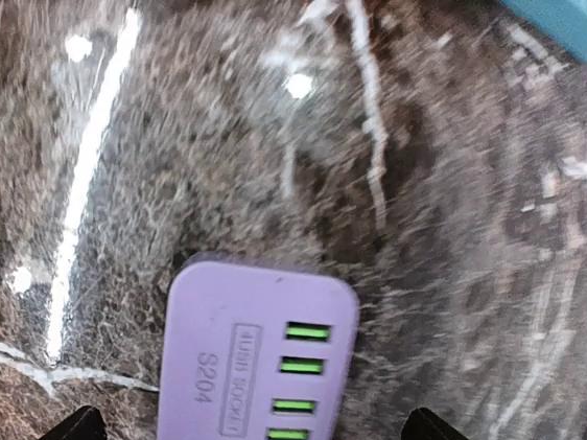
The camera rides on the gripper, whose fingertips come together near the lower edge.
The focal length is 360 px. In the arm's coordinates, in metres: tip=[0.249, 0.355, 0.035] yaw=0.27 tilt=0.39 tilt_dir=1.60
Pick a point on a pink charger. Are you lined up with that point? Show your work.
Pink charger: at (260, 339)
Spot straight below the gripper: (255, 433)
Gap right in the image ≈ 0.001 m
Gap up in the image ≈ 0.031 m
Image right, in the arm's axes = (cos(yaw), sin(yaw)) = (cos(0.27), sin(0.27)) = (0.964, 0.267)
Image up, in the arm's axes = (-sin(yaw), cos(yaw)) = (-0.267, 0.964)
Move = gap right × image right + gap up × image up = 0.001 × (0.964, 0.267) + 0.031 × (-0.267, 0.964) = (-0.007, 0.030) m
Target = tip + move = (0.249, 0.355) + (-0.007, 0.030) = (0.242, 0.385) m
Length of the move = √((-0.007)² + 0.030²) = 0.031 m
Lined up (within 0.02 m)? 0.031 ≥ 0.02, so no
